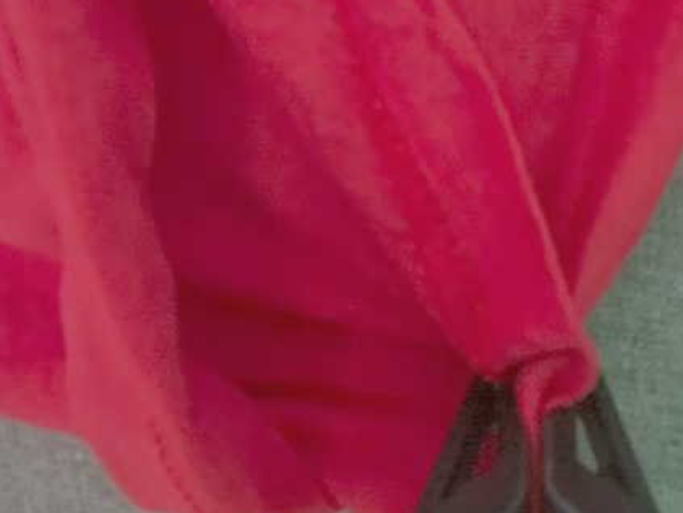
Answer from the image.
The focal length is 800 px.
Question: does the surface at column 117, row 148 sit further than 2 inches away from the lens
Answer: Yes.

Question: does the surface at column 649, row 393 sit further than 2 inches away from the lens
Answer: Yes.

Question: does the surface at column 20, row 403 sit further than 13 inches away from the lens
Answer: No.

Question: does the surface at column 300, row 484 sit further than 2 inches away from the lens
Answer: Yes.

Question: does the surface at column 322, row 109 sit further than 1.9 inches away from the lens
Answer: Yes.

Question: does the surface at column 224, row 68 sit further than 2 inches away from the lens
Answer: Yes.

